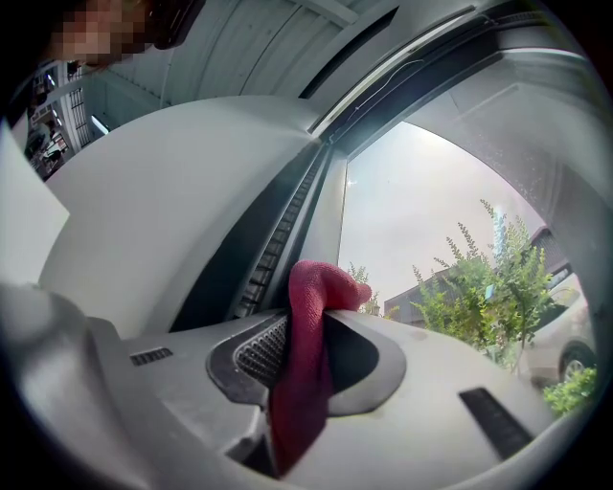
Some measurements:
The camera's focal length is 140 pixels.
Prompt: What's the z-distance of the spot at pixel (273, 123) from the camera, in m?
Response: Estimated at 0.316 m.

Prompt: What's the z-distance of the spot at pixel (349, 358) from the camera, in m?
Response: Estimated at 0.067 m.

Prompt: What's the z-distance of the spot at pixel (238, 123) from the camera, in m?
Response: Estimated at 0.232 m.

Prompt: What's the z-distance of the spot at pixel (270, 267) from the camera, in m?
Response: Estimated at 0.117 m.

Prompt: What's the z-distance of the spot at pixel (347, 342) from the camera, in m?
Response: Estimated at 0.071 m.

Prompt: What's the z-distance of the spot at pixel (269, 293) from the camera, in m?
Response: Estimated at 0.108 m.

